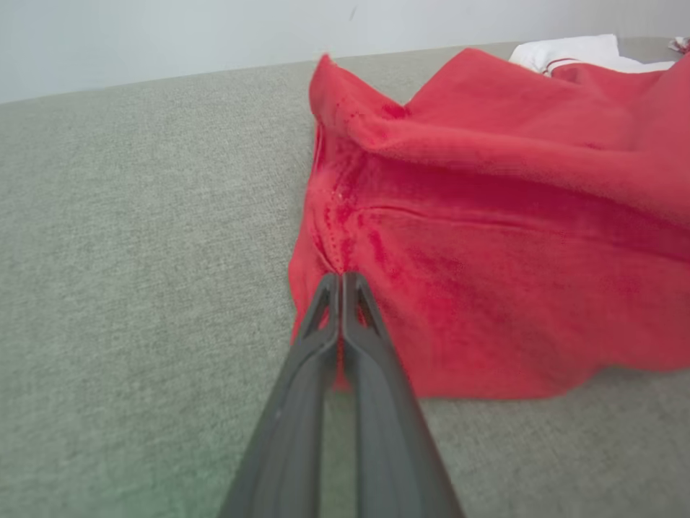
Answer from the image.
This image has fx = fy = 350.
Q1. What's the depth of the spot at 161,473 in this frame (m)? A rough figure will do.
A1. ~0.09m.

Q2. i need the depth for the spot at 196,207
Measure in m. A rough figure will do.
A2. ~0.16m.

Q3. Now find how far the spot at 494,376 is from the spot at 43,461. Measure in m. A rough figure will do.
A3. ~0.14m.

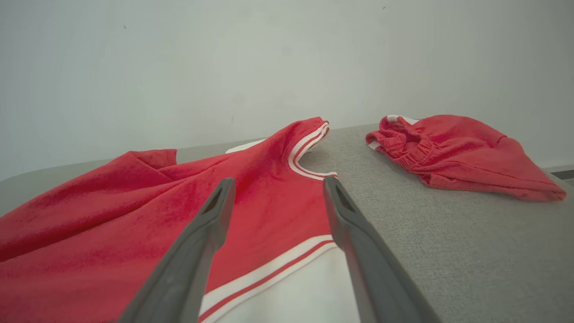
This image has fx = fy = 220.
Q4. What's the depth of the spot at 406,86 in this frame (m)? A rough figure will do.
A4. ~0.55m.

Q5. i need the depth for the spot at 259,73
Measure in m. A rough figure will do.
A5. ~0.54m.

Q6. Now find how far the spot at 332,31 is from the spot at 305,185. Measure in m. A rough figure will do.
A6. ~0.42m.

